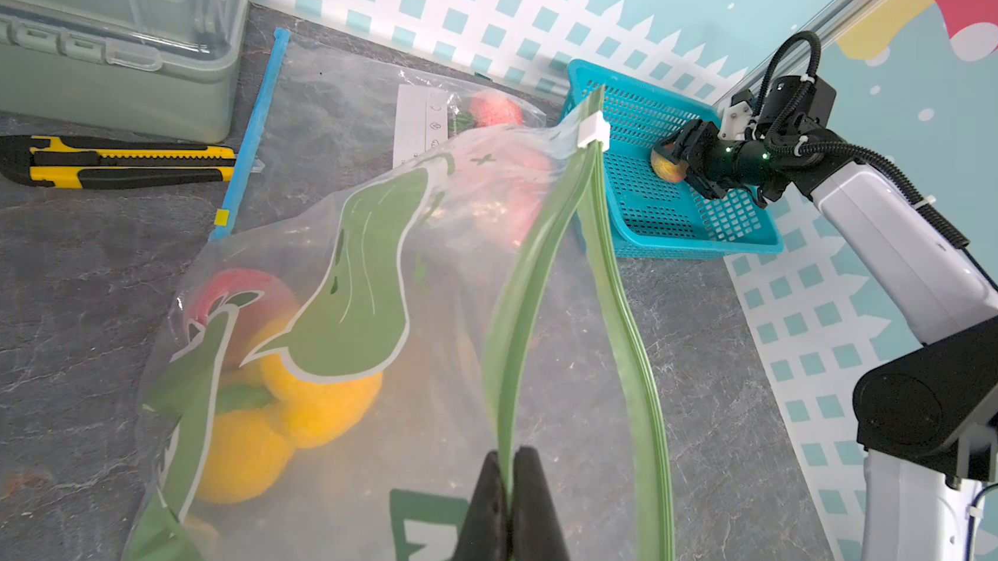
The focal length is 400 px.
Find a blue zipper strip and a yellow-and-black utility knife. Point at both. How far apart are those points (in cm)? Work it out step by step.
Blue zipper strip: pixel (253, 129), depth ≈ 38.2 cm
Yellow-and-black utility knife: pixel (110, 160), depth ≈ 30.9 cm
Gap across the image ≈ 7.8 cm
Depth gap = 38.2 - 30.9 = 7.3 cm
Total distance = √(gap across the image² + depth gap²) = √(7.8² + 7.3²) = 10.7 cm
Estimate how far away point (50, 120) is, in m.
0.303
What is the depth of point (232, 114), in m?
0.362
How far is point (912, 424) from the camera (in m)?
0.304
